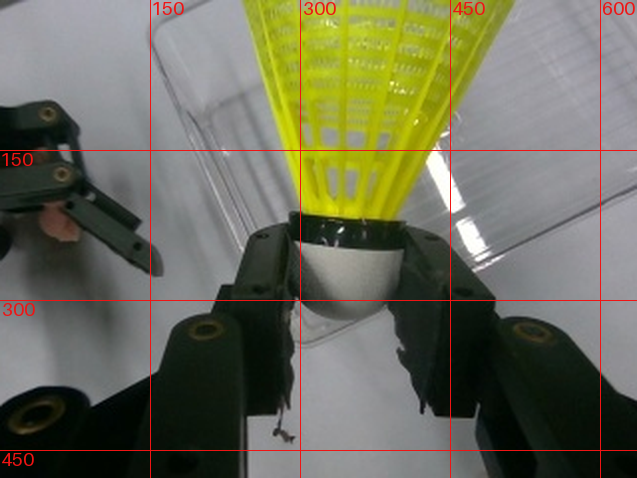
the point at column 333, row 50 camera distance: 0.07m
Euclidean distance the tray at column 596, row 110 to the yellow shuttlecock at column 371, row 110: 0.24m
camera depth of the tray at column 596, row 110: 0.25m
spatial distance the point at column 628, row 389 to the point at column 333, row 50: 0.24m
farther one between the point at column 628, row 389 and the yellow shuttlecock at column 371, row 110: The point at column 628, row 389
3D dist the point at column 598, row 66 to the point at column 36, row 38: 0.35m
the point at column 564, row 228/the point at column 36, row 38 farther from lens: The point at column 36, row 38
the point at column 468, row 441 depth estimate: 0.22m
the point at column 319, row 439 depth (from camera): 0.22m
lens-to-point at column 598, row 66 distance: 0.26m
